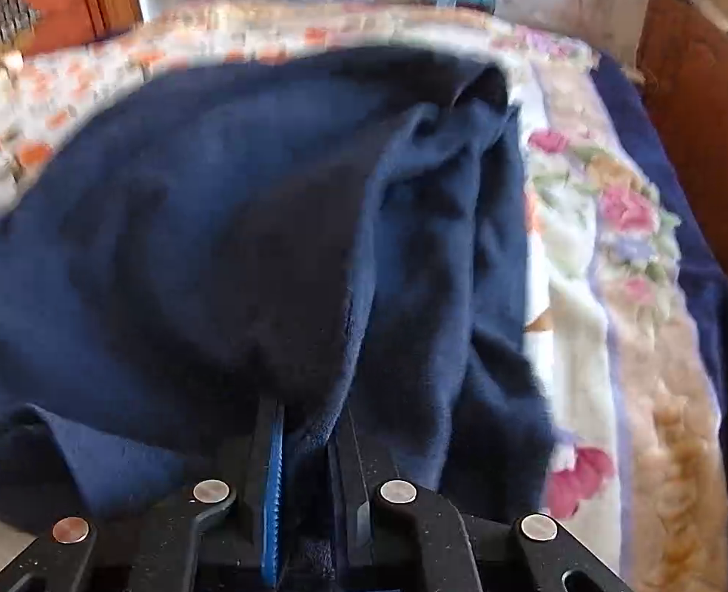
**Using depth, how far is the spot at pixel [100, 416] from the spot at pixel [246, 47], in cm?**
101.5 cm.

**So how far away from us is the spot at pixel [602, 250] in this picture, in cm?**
55.7 cm.

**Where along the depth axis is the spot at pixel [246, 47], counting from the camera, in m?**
0.910 m.

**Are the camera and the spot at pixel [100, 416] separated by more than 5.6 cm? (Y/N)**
Y.

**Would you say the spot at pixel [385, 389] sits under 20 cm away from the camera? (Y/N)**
Y.

